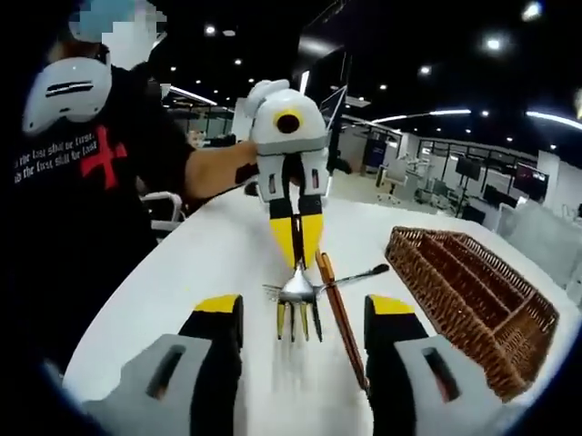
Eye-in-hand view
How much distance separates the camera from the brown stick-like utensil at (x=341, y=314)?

It's about 17.9 cm away.

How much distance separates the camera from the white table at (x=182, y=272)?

It's about 19.5 cm away.

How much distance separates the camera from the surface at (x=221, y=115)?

It's about 489.9 cm away.

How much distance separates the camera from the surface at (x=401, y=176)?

It's about 395.2 cm away.

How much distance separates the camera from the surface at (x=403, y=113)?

It's about 426.4 cm away.

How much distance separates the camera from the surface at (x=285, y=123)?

It's about 17.0 cm away.

